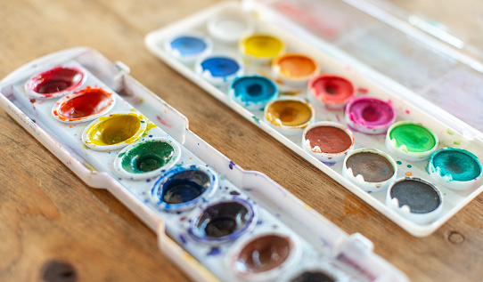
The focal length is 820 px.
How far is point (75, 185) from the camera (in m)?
0.360
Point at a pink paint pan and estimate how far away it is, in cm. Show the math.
Location: (369, 115)
Endpoints: (346, 112), (395, 119)
Apparent size = sqrt((395 - 346)^2 + (119 - 112)^2) = 49 px
Physical size ≈ 2.4 cm
Distance = focal length * physical size / apparent size = 820 * 2.4 / 49 = 40.2 cm
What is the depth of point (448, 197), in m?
0.359
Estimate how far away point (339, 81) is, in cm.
41.9
